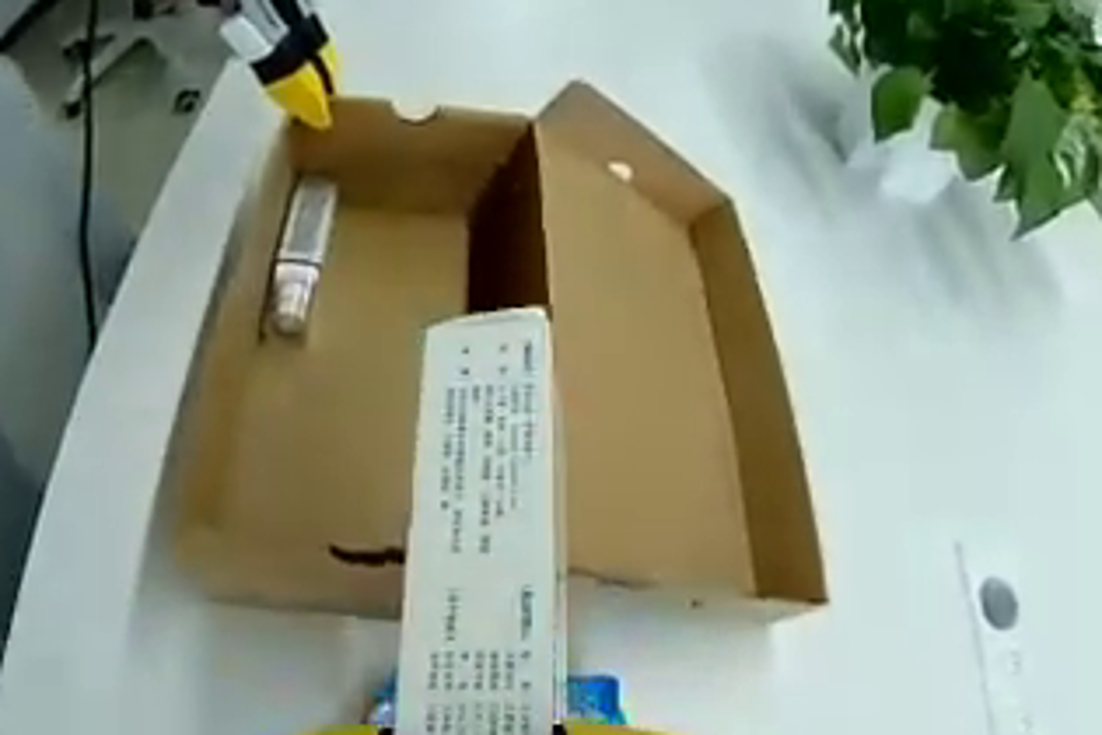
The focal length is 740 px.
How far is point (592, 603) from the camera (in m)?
0.365
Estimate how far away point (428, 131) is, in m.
0.443
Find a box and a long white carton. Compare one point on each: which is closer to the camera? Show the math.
Box: at (557, 208), depth ~ 40.1 cm
Long white carton: at (481, 628), depth ~ 12.2 cm
Comparison: 12.2 < 40.1
Closer to the camera: long white carton
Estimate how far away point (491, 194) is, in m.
0.483
